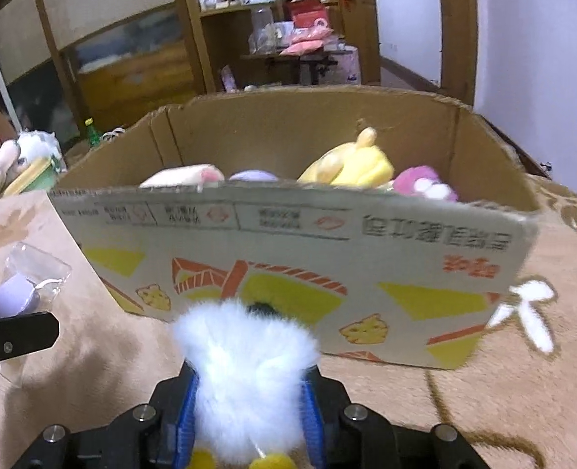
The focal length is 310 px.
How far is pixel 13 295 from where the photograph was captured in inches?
4.35

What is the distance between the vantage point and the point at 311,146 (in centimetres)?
23.8

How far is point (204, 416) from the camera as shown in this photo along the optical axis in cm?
8.3

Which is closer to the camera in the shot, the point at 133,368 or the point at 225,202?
the point at 225,202

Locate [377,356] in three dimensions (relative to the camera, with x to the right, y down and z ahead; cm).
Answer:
(5.1, 6.5, 15.5)

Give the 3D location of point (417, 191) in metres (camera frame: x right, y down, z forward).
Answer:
(0.085, -0.030, 0.187)

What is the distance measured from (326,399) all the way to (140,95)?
153.2 cm

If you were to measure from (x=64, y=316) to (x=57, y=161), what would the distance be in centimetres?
88.3

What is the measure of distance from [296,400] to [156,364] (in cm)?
12.0

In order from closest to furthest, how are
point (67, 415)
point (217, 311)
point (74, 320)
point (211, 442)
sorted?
point (211, 442) < point (217, 311) < point (67, 415) < point (74, 320)

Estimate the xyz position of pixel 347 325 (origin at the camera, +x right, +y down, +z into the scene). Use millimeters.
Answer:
(30, 44, 143)

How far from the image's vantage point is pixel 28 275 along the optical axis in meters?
0.123

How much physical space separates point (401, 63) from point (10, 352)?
7.503 ft

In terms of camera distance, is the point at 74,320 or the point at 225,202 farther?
the point at 74,320

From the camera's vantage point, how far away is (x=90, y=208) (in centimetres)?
13.1

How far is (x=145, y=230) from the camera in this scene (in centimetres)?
13.2

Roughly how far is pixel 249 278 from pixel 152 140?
166 mm

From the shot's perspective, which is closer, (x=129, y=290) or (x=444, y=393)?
(x=444, y=393)

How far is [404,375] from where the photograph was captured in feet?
0.501

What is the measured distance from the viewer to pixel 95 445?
0.054 m

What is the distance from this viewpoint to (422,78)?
5.515 ft

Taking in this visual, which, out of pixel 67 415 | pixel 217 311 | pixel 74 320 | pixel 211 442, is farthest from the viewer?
pixel 74 320

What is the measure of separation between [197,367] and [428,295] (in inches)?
3.70
